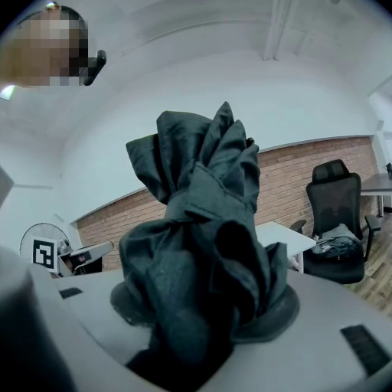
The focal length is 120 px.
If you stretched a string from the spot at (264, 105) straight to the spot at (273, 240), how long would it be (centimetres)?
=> 125.5 centimetres.
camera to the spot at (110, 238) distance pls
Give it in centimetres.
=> 133.7 centimetres.
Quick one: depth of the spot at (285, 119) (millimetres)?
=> 836 millimetres.
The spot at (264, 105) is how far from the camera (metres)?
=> 0.880 metres.
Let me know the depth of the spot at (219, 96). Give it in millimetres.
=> 971 millimetres.
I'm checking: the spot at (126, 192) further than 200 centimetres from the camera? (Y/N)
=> N.
